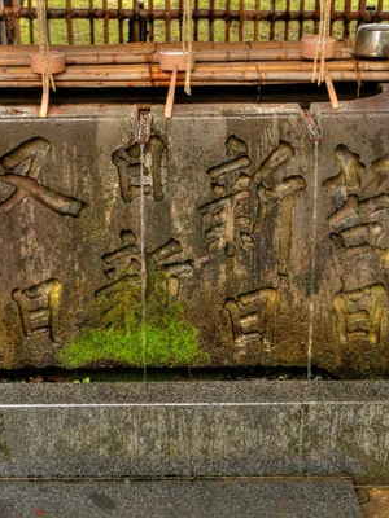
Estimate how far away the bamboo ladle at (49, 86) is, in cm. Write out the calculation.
Endpoints: (39, 50), (43, 117)
Actual size: about 33.8 cm
Size in pixels = sqrt((43 - 39)^2 + (117 - 50)^2) = 67 px
Focal length: about 810 px
Distance = focal length * actual size / size in pixels = 810 * 33.8 / 67 = 408.6 cm
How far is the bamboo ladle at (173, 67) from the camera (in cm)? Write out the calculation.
Endpoints: (170, 49), (170, 117)
Actual size: about 33.9 cm
Size in pixels = 117 - 49 = 68 px
Distance = focal length * actual size / size in pixels = 810 * 33.9 / 68 = 403.8 cm
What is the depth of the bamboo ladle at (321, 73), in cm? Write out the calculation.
Endpoints: (328, 36), (332, 109)
Actual size: about 37.8 cm
Size in pixels = sqrt((332 - 328)^2 + (109 - 36)^2) = 73 px
Distance = focal length * actual size / size in pixels = 810 * 37.8 / 73 = 419.4 cm
